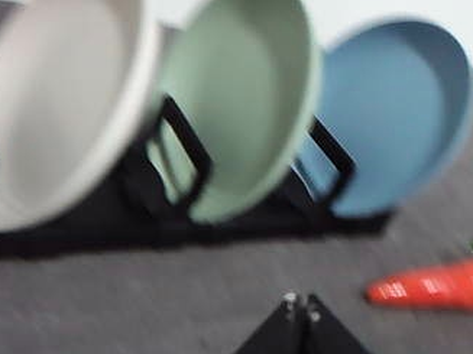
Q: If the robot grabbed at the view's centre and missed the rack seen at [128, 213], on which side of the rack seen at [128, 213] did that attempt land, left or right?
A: Right.
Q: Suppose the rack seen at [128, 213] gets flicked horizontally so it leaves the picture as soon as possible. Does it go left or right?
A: Left.
